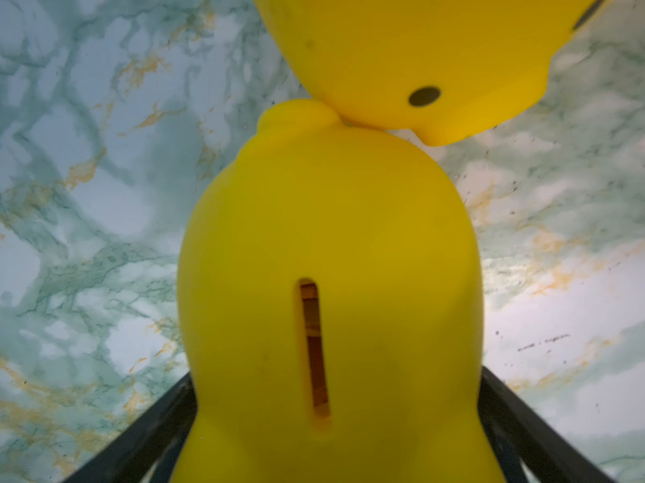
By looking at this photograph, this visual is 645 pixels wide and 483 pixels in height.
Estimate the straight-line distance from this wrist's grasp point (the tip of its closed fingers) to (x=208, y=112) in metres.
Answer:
0.132

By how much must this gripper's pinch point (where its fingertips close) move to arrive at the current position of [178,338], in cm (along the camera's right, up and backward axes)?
(-9.7, -1.3, -8.6)

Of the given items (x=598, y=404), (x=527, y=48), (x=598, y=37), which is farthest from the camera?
(x=598, y=404)

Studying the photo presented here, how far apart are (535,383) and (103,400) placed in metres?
0.289

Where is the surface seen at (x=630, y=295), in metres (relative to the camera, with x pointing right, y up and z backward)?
(0.161, -0.027, -0.135)

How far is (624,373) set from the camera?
0.148 meters

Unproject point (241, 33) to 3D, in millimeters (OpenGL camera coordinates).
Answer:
(-38, 93, -126)

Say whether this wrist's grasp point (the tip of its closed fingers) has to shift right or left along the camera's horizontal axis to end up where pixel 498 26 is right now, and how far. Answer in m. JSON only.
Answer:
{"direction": "right", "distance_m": 0.032}

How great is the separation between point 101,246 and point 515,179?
23.4 cm

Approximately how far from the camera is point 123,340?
190 millimetres

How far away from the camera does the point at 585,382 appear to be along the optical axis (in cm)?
15.3

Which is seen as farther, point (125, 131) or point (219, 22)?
point (125, 131)

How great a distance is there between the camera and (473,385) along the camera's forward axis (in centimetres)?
7.3

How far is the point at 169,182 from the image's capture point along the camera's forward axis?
153 mm

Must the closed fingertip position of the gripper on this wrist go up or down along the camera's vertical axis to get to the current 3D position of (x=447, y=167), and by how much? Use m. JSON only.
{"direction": "up", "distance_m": 0.080}

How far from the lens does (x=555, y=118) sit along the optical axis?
4.62 inches

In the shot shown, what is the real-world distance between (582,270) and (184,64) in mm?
225

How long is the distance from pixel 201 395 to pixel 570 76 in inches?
7.14

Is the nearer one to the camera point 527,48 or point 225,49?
point 527,48

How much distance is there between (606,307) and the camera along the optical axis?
0.455ft

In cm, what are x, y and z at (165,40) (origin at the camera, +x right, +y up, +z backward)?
(-7.7, 9.3, -13.2)

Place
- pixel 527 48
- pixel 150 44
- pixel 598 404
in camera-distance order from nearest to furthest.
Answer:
pixel 527 48 → pixel 150 44 → pixel 598 404

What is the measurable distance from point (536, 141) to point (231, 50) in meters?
0.151

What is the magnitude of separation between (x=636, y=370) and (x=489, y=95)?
184 mm

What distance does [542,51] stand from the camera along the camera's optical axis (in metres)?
0.060

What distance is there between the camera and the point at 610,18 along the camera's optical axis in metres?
0.104

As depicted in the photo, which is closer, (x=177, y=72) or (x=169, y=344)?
(x=177, y=72)
